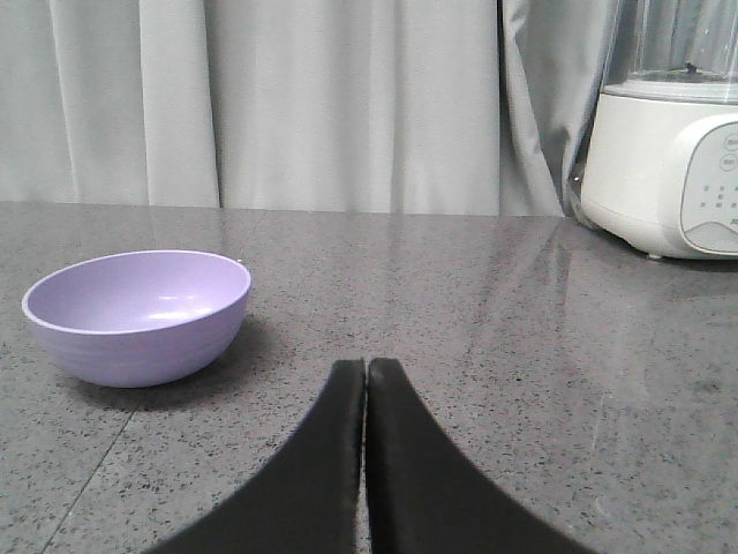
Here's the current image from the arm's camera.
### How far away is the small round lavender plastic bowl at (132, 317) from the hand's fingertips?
335 millimetres

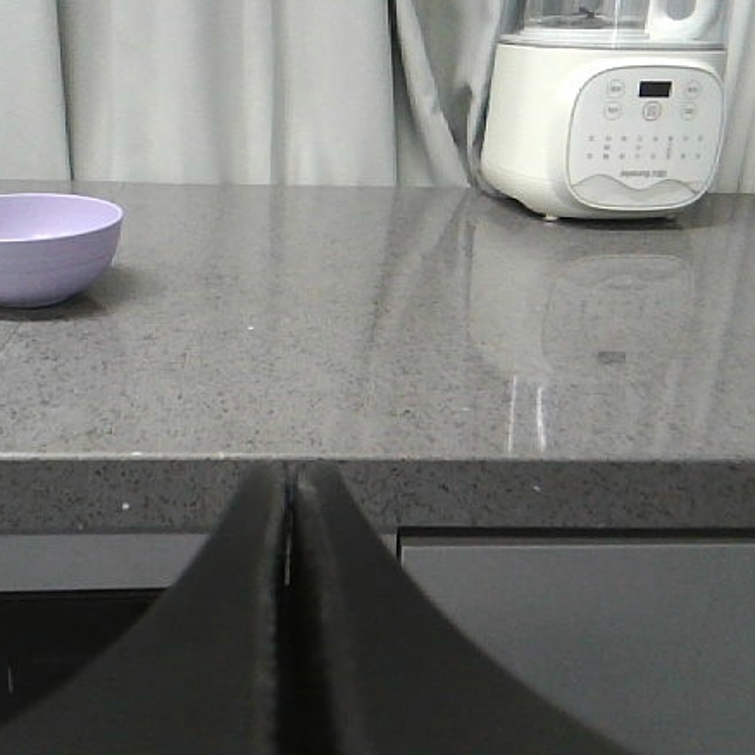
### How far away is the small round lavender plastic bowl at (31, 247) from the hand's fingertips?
448 millimetres

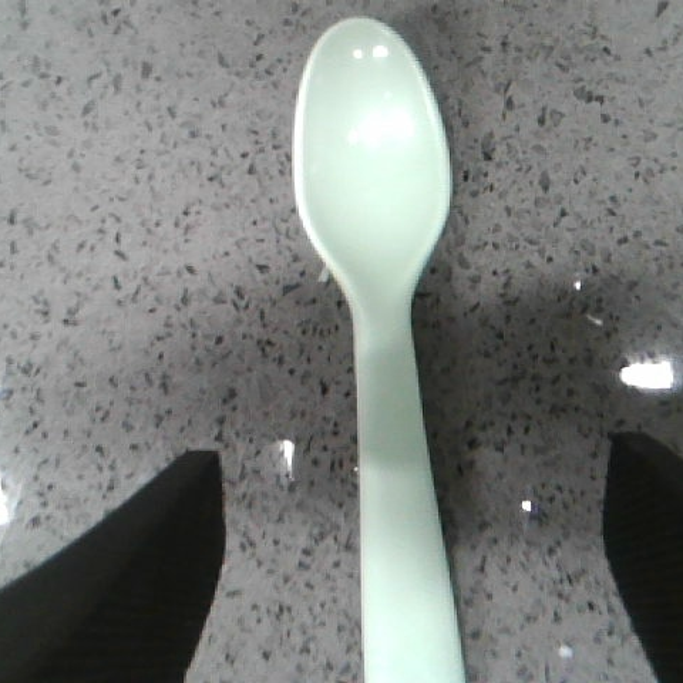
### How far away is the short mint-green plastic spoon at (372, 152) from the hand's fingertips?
69 millimetres

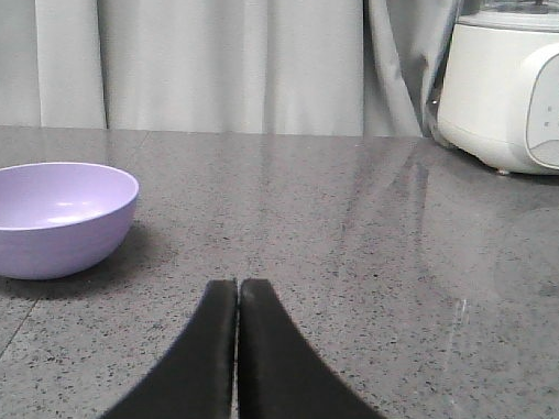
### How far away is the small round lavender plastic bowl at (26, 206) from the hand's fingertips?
366 millimetres

